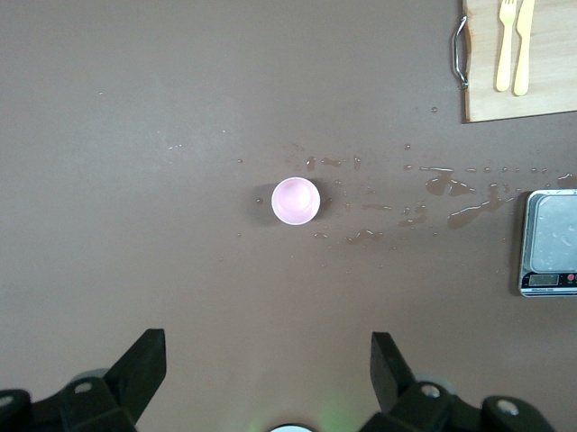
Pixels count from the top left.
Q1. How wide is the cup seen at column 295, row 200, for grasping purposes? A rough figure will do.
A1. 8 centimetres

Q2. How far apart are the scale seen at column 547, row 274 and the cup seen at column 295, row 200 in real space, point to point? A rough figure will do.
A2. 49 centimetres

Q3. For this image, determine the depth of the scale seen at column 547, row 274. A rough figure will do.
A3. 64 centimetres

